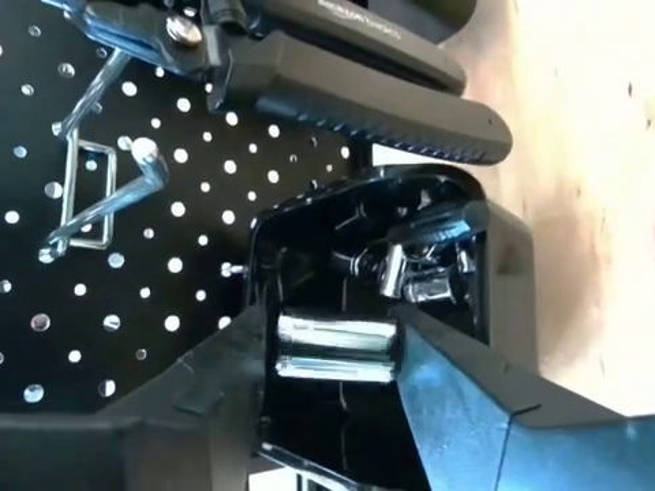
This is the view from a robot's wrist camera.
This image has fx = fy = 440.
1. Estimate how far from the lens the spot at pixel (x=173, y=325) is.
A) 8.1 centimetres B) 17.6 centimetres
B
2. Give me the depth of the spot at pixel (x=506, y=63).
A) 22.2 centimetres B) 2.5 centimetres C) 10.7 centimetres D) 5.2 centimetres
A
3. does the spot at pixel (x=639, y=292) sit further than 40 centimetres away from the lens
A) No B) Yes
A
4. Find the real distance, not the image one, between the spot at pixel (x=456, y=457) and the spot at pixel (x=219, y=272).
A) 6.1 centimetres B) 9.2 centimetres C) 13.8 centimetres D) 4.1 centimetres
C
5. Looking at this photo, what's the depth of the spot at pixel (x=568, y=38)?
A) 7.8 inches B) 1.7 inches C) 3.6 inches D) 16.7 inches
A
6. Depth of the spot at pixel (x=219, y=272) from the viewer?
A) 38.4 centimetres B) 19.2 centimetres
B
